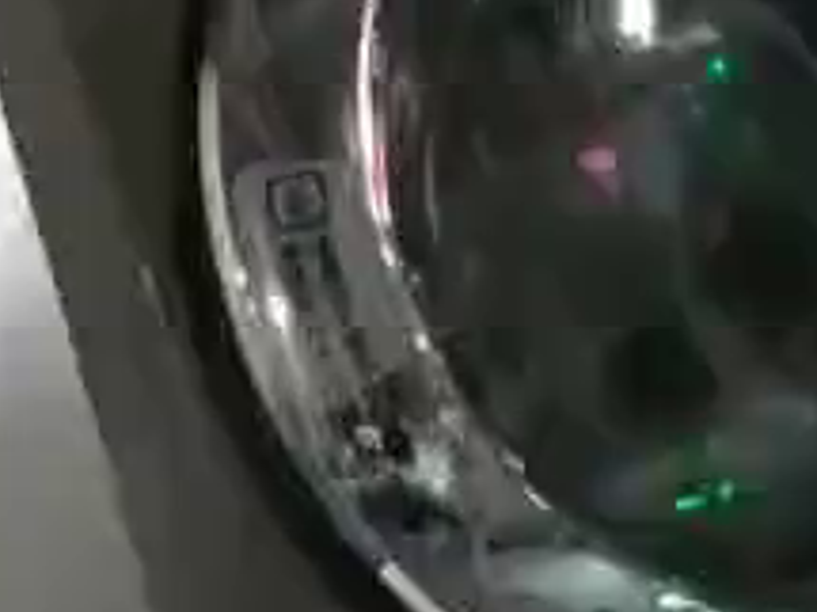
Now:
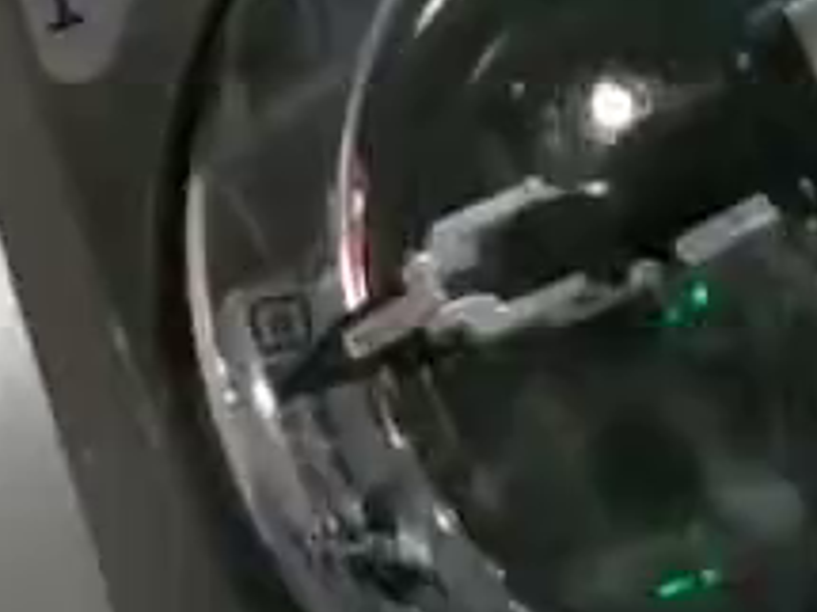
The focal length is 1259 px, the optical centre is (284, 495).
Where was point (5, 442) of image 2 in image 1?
[8, 379]
